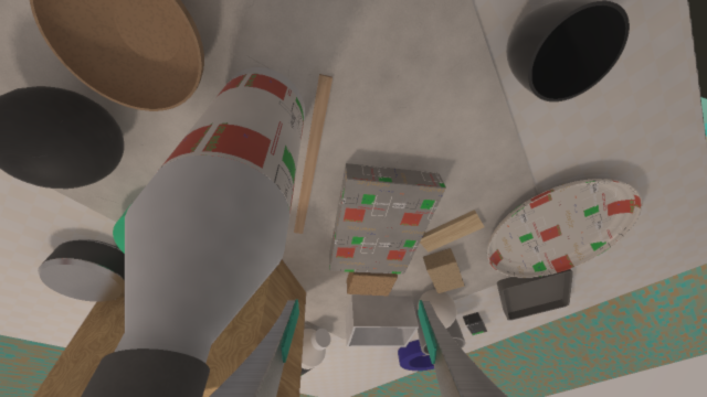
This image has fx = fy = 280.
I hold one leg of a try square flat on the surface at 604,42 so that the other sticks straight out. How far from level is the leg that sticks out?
about 3°
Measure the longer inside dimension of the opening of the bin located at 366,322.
about 3.6 inches
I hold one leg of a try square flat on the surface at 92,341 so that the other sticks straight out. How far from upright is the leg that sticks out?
about 90°
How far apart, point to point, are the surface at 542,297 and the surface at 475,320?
about 4.6 inches
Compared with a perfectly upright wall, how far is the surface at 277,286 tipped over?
about 0°
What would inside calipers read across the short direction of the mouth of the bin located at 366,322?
about 2.5 inches
